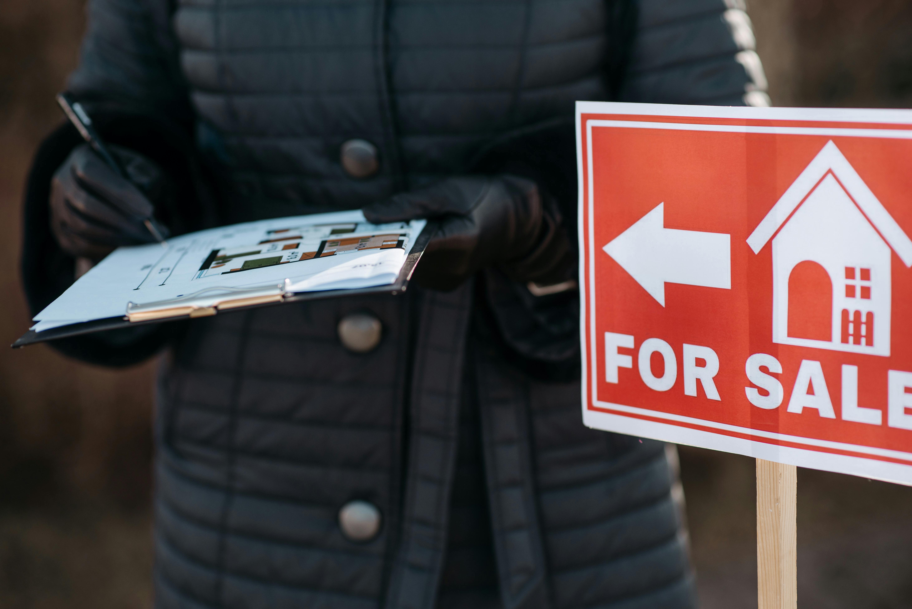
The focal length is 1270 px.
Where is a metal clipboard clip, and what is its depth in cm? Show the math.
Location: (207, 303)
Edge pixels: (127, 314), (287, 290)
Span in pixels = √((287 − 127)² + (314 − 290)²) = 162 px
Actual span ≈ 10.1 cm
Distance = focal length × actual span ÷ span in pixels = 1270 × 10.1 ÷ 162 = 79.2 cm
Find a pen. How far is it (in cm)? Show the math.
Location: (98, 146)
Edge pixels: (60, 93), (164, 241)
Span in pixels = √((164 − 60)² + (241 − 93)²) = 181 px
Actual span ≈ 14.4 cm
Distance = focal length × actual span ÷ span in pixels = 1270 × 14.4 ÷ 181 = 101.0 cm
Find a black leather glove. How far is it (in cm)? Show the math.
Location: (483, 230)
Edge pixels: (363, 210), (569, 246)
Span in pixels = √((569 − 363)² + (246 − 210)²) = 209 px
Actual span ≈ 15.5 cm
Distance = focal length × actual span ÷ span in pixels = 1270 × 15.5 ÷ 209 = 94.2 cm
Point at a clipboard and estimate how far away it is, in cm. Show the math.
Location: (227, 302)
Edge pixels: (12, 345), (417, 262)
Span in pixels = √((417 − 12)² + (345 − 262)²) = 413 px
Actual span ≈ 25.8 cm
Distance = focal length × actual span ÷ span in pixels = 1270 × 25.8 ÷ 413 = 79.3 cm
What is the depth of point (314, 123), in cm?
105.9
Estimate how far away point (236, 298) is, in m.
0.79
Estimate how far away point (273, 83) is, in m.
1.06
